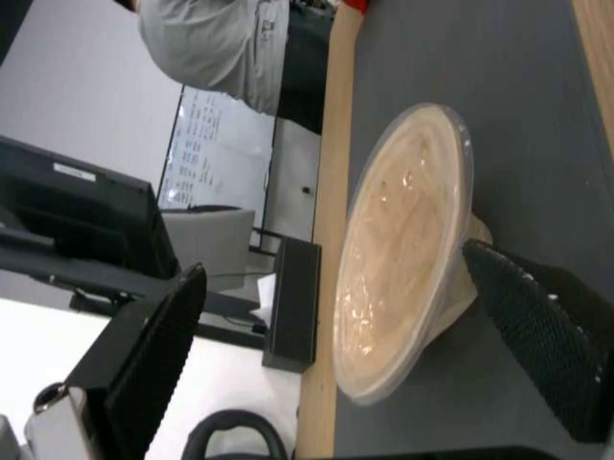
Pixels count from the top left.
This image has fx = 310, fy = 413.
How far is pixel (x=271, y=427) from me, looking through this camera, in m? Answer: Roughly 0.633 m from the viewpoint.
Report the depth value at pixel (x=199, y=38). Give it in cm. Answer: It's roughly 122.3 cm from the lens.
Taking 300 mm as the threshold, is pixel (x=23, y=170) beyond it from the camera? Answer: Yes.
